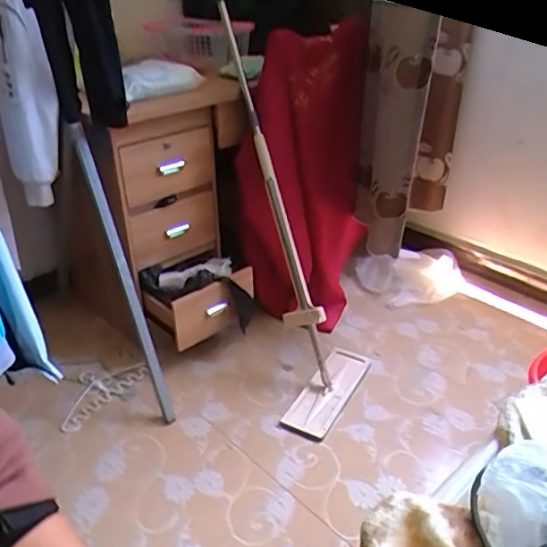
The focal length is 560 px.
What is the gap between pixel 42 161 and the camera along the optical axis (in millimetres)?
1226

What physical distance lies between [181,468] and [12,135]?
839mm

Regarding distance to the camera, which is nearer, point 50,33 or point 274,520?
point 50,33

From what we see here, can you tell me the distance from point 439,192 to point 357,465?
84.3 cm

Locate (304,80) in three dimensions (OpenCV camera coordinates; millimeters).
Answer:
(75, -468, 1353)

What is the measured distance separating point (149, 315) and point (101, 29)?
0.780m

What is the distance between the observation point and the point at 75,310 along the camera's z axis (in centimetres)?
170.5

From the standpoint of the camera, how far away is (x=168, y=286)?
147.7 centimetres

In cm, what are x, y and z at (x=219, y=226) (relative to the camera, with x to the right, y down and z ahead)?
(-15.3, -13.3, 157.5)

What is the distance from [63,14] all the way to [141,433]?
3.090 feet

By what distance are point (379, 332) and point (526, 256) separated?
1.621 feet

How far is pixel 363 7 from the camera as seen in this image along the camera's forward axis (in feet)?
4.657

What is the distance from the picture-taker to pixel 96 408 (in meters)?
1.436

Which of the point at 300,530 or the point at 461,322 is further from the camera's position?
the point at 461,322

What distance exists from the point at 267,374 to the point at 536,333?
2.583 ft

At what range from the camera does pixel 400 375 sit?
148.8cm

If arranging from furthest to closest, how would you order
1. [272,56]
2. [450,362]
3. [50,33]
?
[450,362], [272,56], [50,33]

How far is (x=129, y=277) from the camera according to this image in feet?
4.276

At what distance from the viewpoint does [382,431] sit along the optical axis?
53.56 inches

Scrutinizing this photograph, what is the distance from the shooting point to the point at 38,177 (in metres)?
1.241

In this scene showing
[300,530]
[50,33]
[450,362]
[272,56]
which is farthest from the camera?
[450,362]

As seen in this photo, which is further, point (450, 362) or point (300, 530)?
point (450, 362)

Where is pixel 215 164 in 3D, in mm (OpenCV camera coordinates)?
(-153, -291, 1479)
